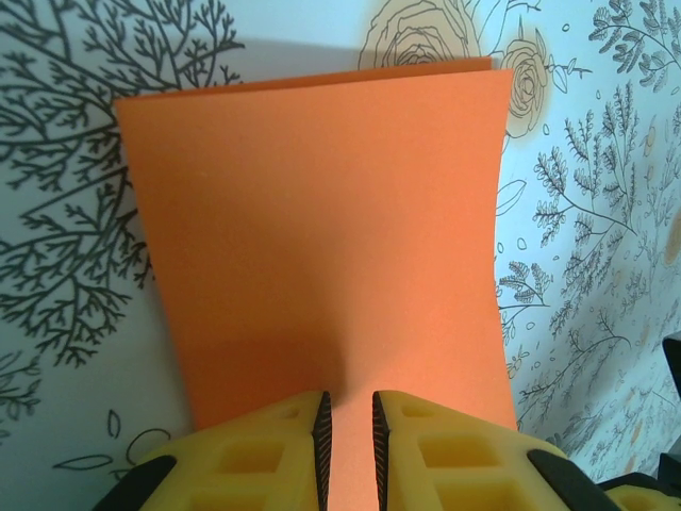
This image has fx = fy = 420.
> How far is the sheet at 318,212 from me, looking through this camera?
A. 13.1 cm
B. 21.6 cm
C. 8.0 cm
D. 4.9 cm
C
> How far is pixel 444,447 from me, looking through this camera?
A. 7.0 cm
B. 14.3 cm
A
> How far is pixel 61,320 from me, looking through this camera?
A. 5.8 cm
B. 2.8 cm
A
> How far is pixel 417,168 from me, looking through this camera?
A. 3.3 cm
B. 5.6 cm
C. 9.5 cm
C
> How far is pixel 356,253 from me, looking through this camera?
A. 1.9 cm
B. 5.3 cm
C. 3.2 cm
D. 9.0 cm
D
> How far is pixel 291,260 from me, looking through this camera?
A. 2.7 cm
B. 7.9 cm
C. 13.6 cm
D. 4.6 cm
B
